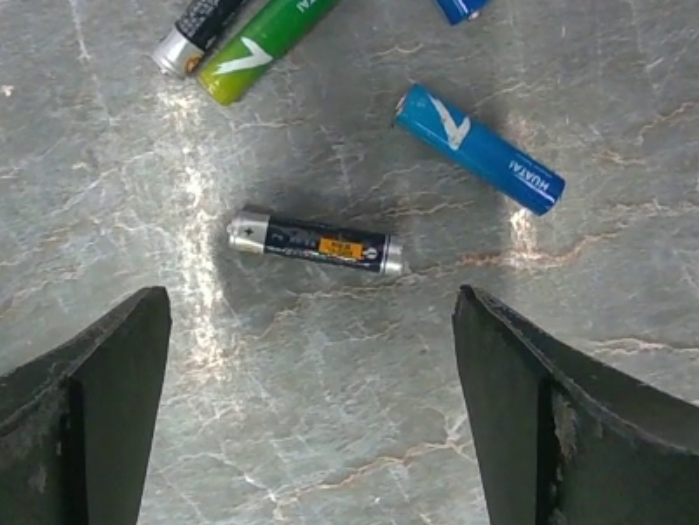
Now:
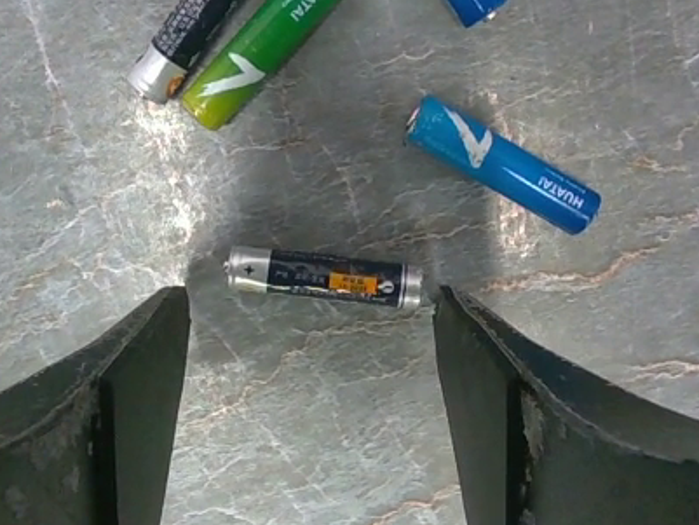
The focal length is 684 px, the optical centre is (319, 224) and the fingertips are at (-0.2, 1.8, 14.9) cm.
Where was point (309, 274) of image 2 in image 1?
[302, 239]
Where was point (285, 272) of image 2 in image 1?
[280, 236]
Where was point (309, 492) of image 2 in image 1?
[293, 443]
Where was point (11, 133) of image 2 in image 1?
[45, 100]
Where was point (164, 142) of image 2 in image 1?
[181, 115]
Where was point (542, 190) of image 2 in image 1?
[513, 174]
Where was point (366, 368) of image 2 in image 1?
[350, 330]
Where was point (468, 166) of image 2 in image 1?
[447, 148]
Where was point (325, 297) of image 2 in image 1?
[315, 261]
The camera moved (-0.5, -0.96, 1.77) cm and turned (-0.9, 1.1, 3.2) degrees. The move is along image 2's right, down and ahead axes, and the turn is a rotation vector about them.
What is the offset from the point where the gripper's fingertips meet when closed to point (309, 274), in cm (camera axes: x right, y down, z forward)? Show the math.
Same point in image 1: (302, 239)
Lens distortion: small
Corrected for the turn = (302, 239) rotated by (0.9, -1.1, -3.2) degrees = (289, 230)
Parallax in y = 230 - 274 = -44 px
Pixels from centre = 230 - 224 = 6 px
Depth = (focal length * move down - pixels from centre * move ahead) / parallax = (684 * (-0.96) - 6 * 1.77) / (-44) = (-656.64 - 10.62) / (-44) = -667.26 / (-44) = 15.2 cm
Right of the camera = (x - centre x) * depth / focal length = (309 - 319) * 15.2 / 684 = -0.2 cm
Down from the camera = (y - centre y) * depth / focal length = (274 - 224) * 15.2 / 684 = 1.1 cm
From the fingertips = (right, down, depth) - fingertips = (-0.2, 1.1, 15.2) - (-0.2, 1.8, 14.9) = (0.0, -0.7, 0.3) cm
Between the fingers? maybe
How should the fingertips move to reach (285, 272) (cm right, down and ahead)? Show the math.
Same point in image 1: (280, 236)
Lens distortion: small
Corrected for the turn = (280, 236) rotated by (0.9, -1.1, -3.2) degrees = (267, 228)
Parallax in y = 228 - 272 = -44 px
Pixels from centre = 228 - 224 = 4 px
Depth = (focal length * move down - pixels from centre * move ahead) / parallax = (684 * (-0.96) - 4 * 1.77) / (-44) = (-656.64 - 7.08) / (-44) = -663.72 / (-44) = 15.1 cm
Right of the camera = (x - centre x) * depth / focal length = (285 - 319) * 15.1 / 684 = -0.8 cm
Down from the camera = (y - centre y) * depth / focal length = (272 - 224) * 15.1 / 684 = 1.1 cm
From the fingertips = (right, down, depth) - fingertips = (-0.8, 1.1, 15.1) - (-0.2, 1.8, 14.9) = (-0.6, -0.7, 0.2) cm
Between the fingers? maybe
